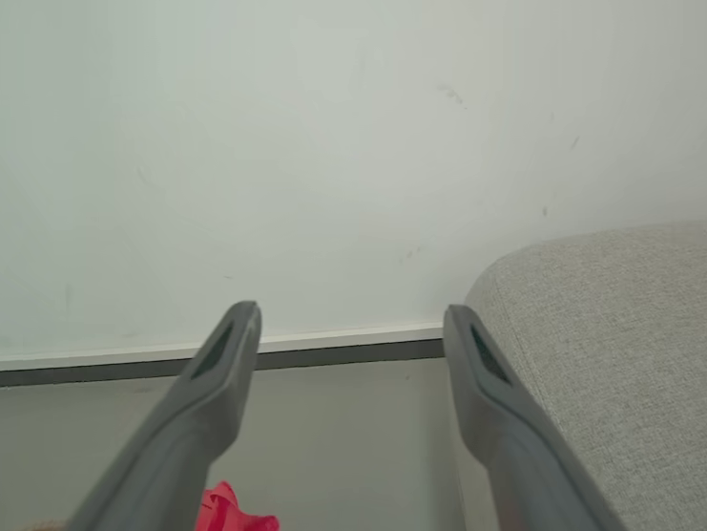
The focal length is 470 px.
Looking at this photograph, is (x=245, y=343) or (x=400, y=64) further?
(x=400, y=64)

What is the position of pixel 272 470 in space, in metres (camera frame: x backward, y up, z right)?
(-0.655, -0.297, -0.119)

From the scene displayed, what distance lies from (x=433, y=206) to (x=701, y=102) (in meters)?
0.364

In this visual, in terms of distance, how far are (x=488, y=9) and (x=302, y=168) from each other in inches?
11.78

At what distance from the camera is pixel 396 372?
0.792 m

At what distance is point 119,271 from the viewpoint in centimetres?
75.0

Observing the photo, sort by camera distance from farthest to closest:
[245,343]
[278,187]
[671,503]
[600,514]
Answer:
[278,187]
[671,503]
[245,343]
[600,514]

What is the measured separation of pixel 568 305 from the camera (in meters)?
0.344

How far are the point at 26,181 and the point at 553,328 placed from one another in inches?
28.92

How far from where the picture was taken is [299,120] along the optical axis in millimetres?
619

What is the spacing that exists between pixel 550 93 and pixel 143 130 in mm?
535

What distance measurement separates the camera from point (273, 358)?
2.693ft

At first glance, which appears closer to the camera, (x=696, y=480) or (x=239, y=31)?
(x=696, y=480)

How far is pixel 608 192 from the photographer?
0.649m

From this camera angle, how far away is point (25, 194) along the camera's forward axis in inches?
27.11

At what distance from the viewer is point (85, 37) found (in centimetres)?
58.0

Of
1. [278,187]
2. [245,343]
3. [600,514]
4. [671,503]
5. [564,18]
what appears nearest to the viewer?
[600,514]

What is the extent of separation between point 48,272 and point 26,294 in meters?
0.071

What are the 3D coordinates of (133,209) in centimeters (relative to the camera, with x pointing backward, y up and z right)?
(-69.3, 8.3, -32.9)

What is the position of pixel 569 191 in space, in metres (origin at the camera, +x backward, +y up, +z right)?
(-0.651, 0.104, 0.303)

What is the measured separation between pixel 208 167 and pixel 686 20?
2.055 ft

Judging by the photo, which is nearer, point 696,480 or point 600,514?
point 600,514

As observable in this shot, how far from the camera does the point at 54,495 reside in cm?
66.2
